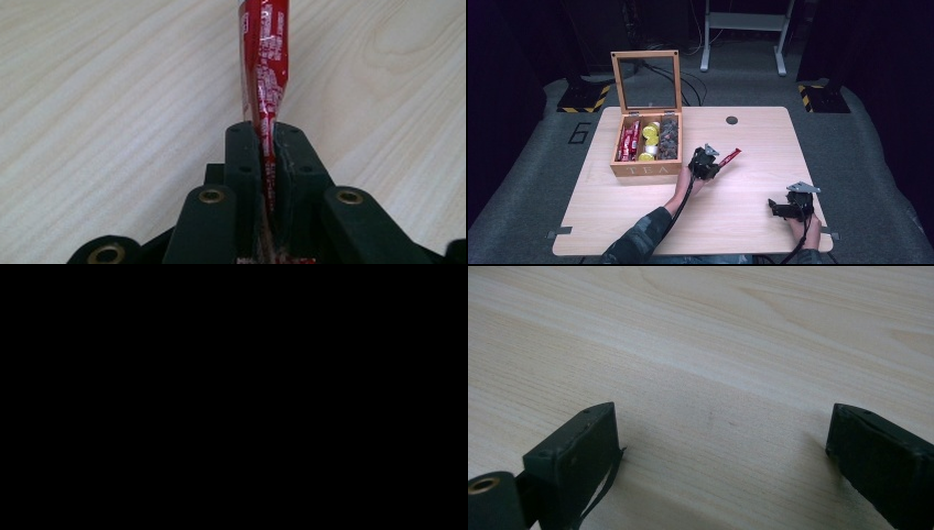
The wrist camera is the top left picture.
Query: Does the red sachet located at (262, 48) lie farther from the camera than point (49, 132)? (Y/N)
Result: N
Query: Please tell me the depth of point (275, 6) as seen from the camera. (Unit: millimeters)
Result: 105 mm or so.
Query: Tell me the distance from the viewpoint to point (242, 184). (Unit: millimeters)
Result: Roughly 77 mm from the viewpoint.
